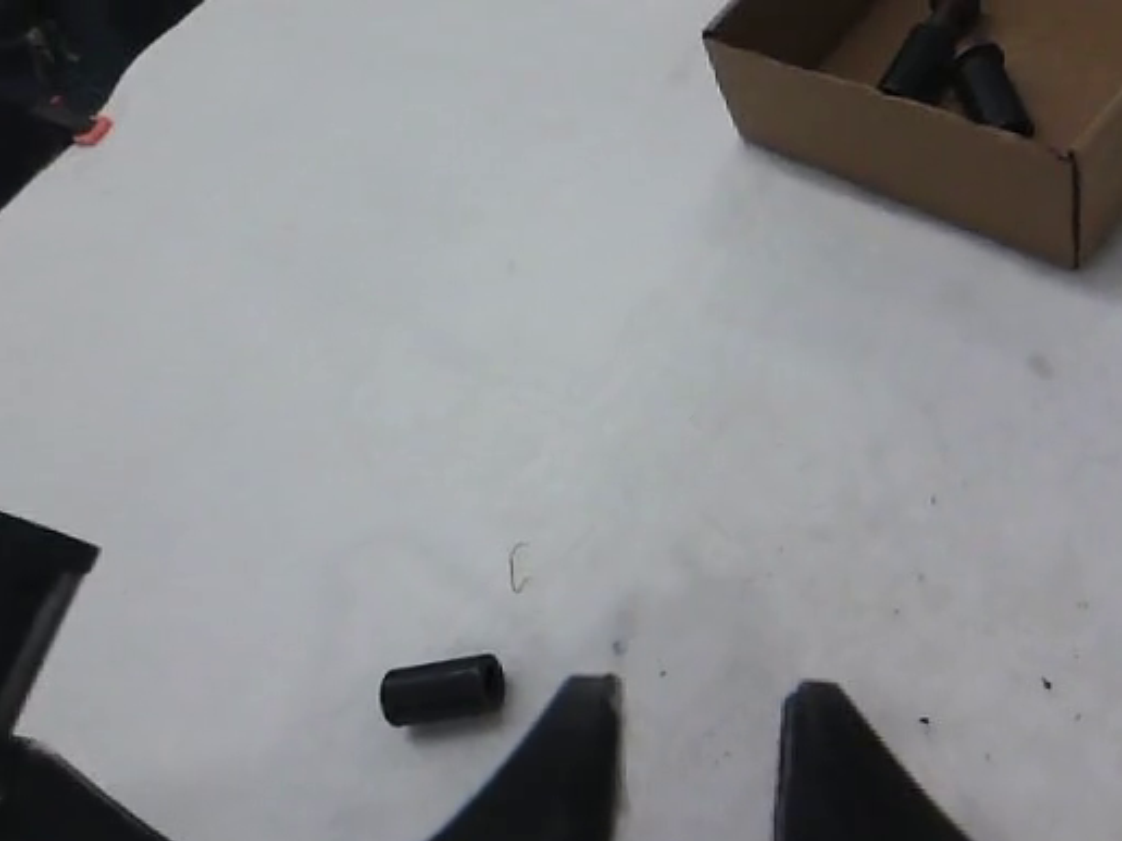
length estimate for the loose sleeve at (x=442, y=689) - 3.8 cm
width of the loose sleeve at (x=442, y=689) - 1.9 cm
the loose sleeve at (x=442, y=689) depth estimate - 32.5 cm
